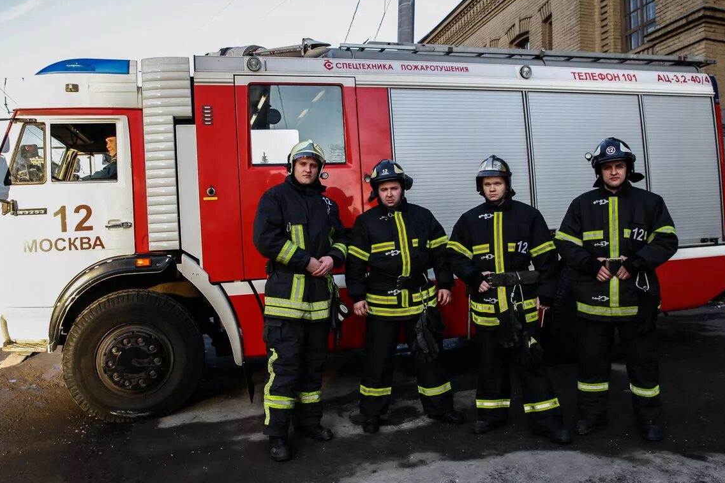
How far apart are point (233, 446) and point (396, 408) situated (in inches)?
52.5

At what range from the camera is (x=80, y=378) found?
4.14 m

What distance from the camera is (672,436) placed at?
3.78 meters

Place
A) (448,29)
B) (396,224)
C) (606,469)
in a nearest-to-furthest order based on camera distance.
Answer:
(606,469), (396,224), (448,29)

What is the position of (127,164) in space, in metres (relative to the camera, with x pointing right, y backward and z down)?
(-1.80, -4.27, -0.59)

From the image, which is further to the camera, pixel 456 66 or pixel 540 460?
pixel 456 66

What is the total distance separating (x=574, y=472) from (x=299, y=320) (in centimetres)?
188

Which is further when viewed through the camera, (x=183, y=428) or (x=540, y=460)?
(x=183, y=428)

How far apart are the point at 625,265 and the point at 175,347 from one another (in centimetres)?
326

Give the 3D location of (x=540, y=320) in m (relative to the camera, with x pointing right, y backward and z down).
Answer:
(1.27, -4.01, 0.56)

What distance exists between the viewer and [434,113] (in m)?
4.87

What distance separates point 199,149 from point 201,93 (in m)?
0.44

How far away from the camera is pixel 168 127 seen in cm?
423

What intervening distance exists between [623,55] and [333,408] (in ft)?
14.6

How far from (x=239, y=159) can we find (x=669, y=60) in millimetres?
4599

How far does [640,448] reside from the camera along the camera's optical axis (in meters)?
3.58

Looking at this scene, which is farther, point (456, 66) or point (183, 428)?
point (456, 66)

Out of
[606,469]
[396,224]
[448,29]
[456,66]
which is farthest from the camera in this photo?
[448,29]

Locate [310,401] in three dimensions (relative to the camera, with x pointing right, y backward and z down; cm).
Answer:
(-36, -385, 110)

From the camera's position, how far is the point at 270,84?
4455mm

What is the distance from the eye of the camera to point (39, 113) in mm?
4164

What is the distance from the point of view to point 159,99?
13.9ft

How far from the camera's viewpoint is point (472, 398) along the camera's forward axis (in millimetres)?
4701
